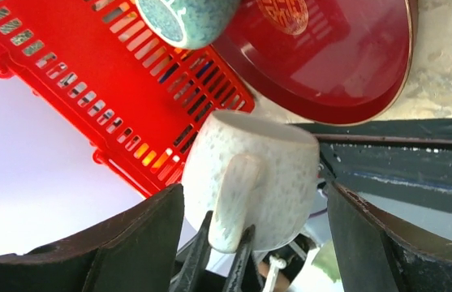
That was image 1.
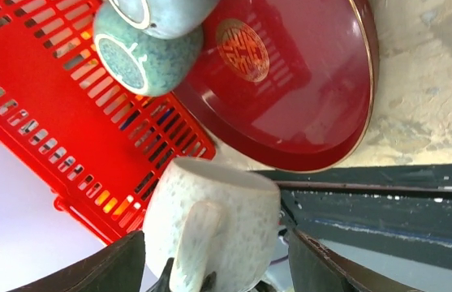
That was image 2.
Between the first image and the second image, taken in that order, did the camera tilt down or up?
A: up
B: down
A: up
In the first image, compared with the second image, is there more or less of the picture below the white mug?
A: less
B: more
B: more
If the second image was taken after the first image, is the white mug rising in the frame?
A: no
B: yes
A: no
